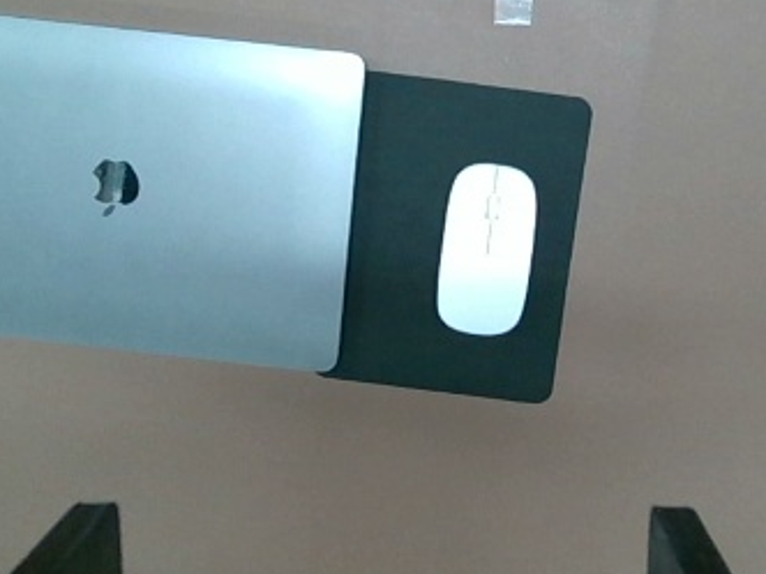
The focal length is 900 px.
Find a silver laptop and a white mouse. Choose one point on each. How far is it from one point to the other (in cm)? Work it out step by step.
Silver laptop: pixel (125, 190), depth ≈ 58.1 cm
White mouse: pixel (494, 201), depth ≈ 59.0 cm
Gap in the image plane ≈ 24.1 cm
Depth gap = 59.0 − 58.1 = 0.9 cm
Straight-line distance = √(gap in the image plane² + depth gap²) = √(24.1² + 0.9²) = 24.1 cm
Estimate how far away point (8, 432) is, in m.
0.610
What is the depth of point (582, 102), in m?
0.583
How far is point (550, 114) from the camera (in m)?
0.584
